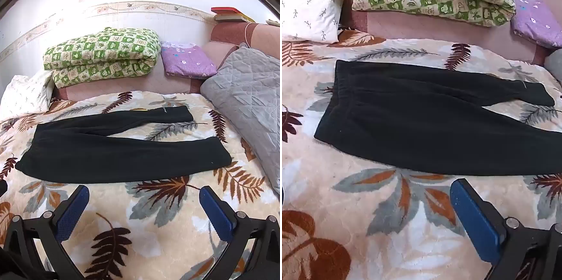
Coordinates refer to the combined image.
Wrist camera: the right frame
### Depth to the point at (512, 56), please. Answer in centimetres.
61.7

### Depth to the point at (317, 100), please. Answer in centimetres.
28.9

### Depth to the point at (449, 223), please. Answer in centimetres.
20.8

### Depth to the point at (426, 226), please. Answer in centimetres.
20.0

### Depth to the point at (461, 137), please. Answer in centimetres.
29.5

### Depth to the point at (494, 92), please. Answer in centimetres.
39.8

